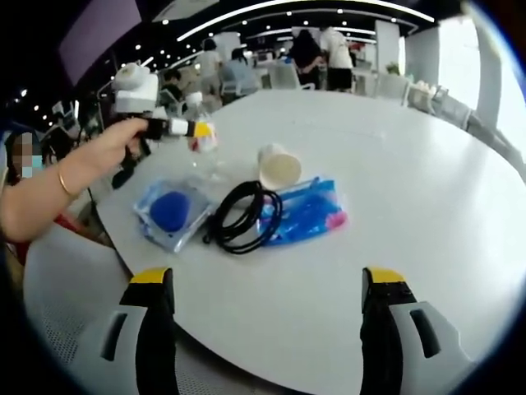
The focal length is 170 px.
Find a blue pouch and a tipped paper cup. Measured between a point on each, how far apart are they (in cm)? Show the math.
Blue pouch: at (173, 212), depth ~ 27.8 cm
Tipped paper cup: at (279, 167), depth ~ 28.3 cm
Difference in the image plane ~ 20.2 cm
Depth difference = 28.3 - 27.8 = 0.5 cm
Distance = sqrt(difference in the image plane**2 + depth difference**2) = sqrt(20.2**2 + 0.5**2) = 20.2 cm
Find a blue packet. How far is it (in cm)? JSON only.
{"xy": [308, 210], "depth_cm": 23.7}
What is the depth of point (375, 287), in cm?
7.0
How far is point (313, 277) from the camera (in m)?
0.184
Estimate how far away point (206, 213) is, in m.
0.247
